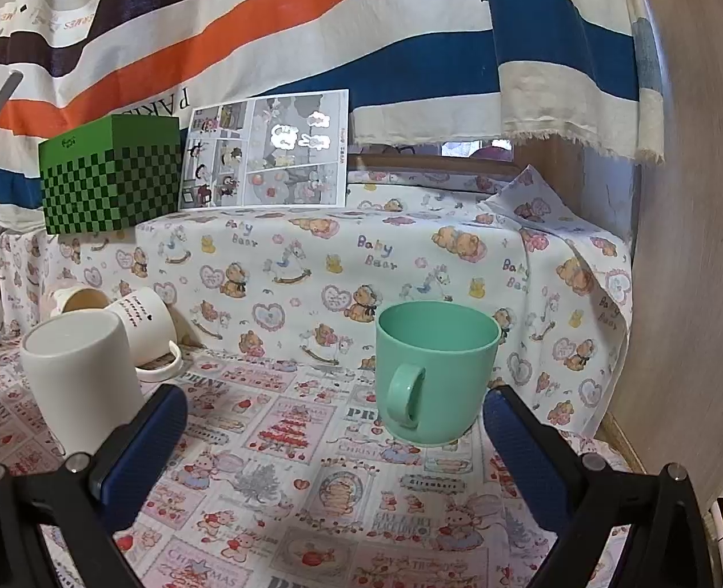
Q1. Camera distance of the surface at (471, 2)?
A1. 0.233 m

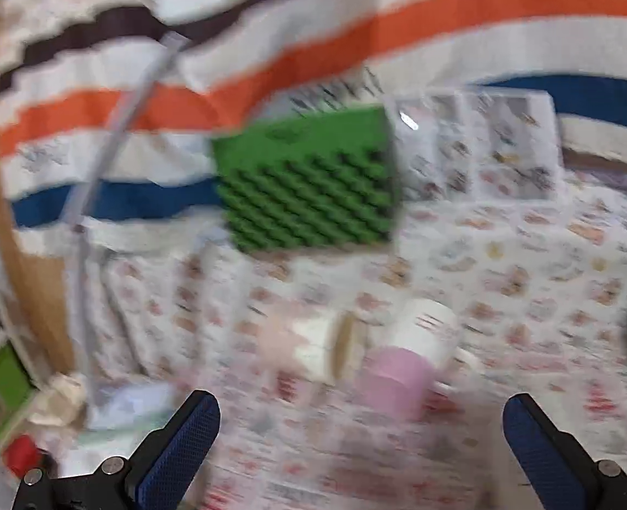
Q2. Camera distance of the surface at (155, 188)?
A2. 0.414 m

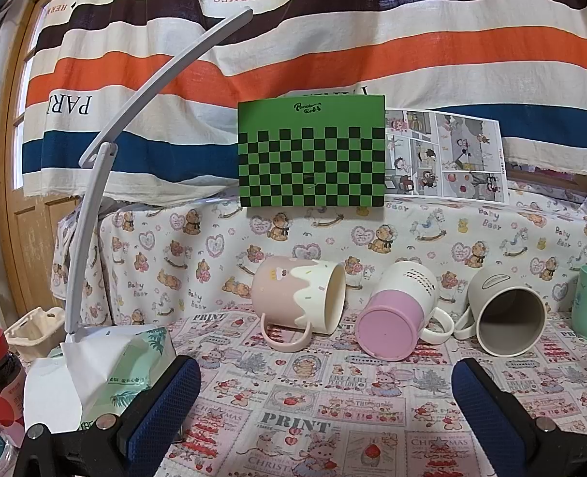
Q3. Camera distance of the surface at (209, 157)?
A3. 0.419 m

